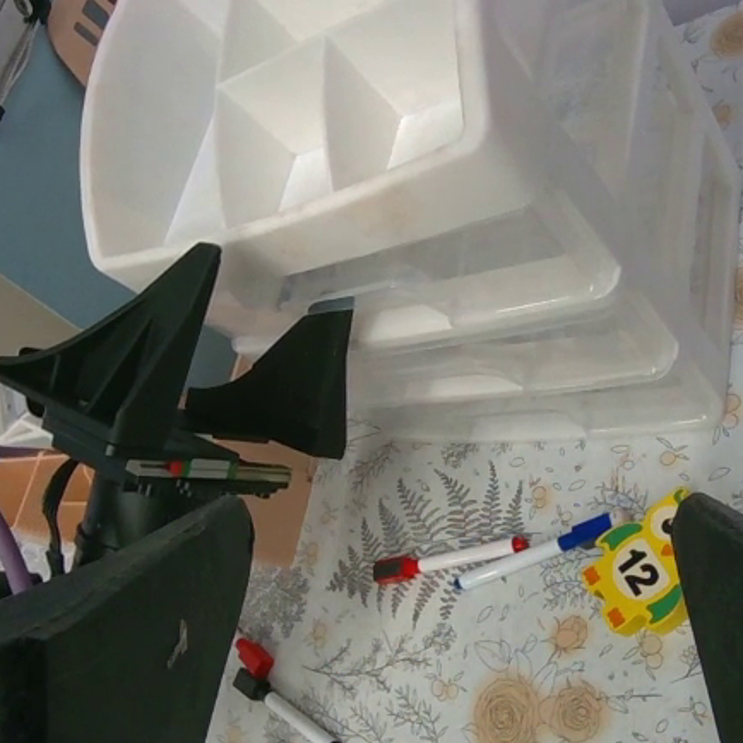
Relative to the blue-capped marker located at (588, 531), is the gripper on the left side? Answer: yes
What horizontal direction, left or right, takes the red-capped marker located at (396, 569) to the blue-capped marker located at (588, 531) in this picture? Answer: right
